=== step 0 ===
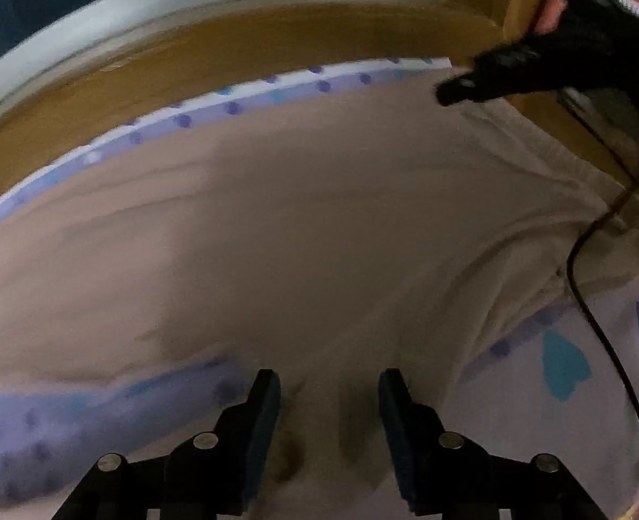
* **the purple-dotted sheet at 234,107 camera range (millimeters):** 240
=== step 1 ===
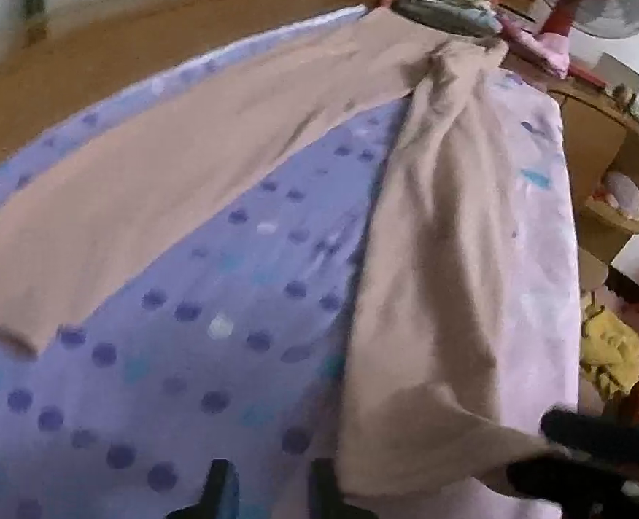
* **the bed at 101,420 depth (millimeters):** 169
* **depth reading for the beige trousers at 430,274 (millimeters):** 286
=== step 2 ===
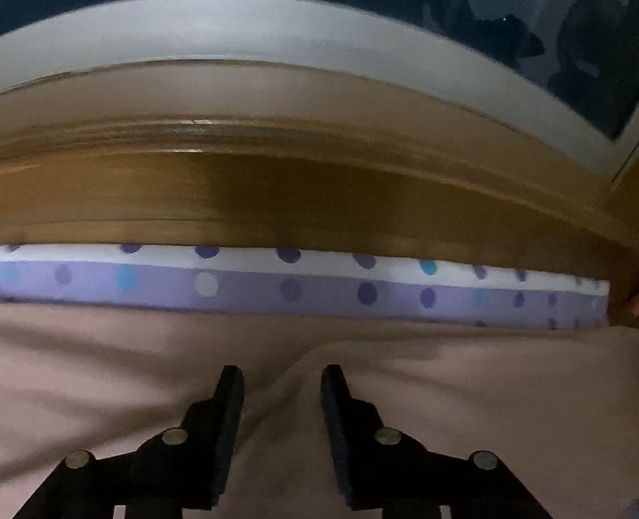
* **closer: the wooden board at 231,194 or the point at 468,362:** wooden board at 231,194
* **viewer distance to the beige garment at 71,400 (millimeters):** 112
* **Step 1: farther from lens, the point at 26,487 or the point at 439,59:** point at 439,59
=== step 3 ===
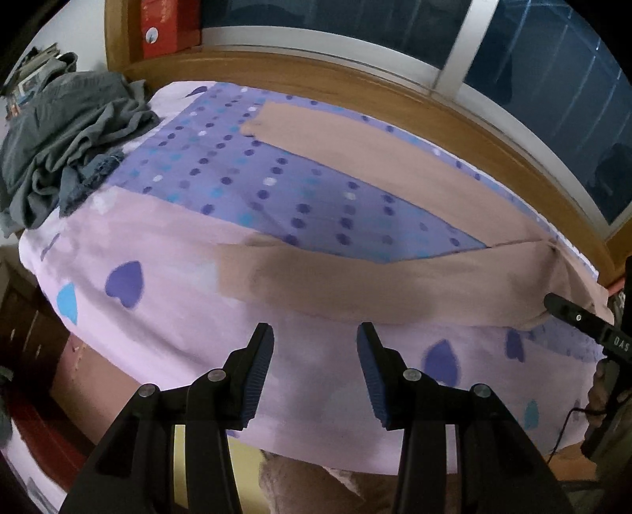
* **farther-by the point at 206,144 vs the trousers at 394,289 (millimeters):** 55
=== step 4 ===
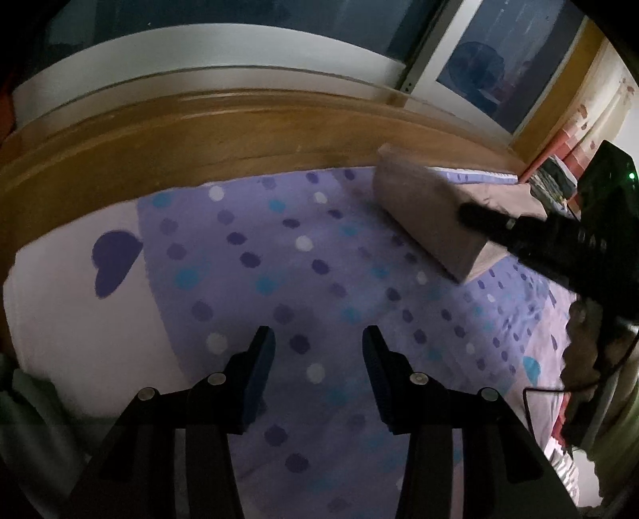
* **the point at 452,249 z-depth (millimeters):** 184
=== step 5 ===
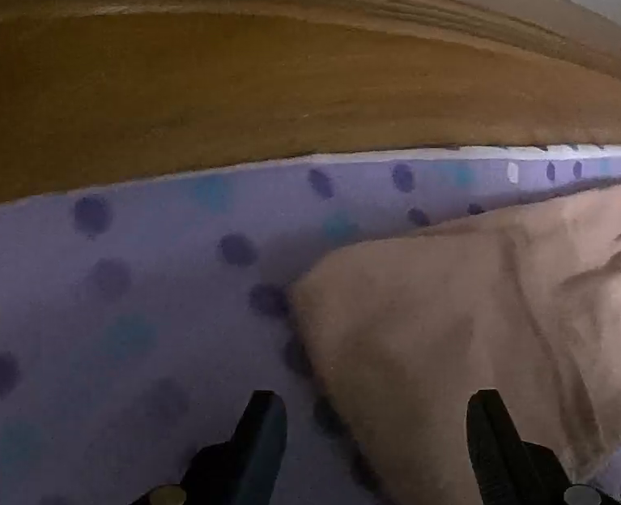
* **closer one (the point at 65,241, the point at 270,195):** point at 65,241
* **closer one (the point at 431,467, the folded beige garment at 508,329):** point at 431,467
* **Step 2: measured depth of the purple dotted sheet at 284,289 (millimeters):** 166
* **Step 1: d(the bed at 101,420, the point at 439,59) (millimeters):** 559
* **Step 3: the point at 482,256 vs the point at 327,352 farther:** point at 482,256
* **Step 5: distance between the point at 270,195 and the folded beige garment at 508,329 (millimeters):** 104
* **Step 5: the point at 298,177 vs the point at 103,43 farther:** point at 298,177
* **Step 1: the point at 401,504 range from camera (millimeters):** 178
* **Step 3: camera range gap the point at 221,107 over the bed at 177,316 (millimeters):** 138
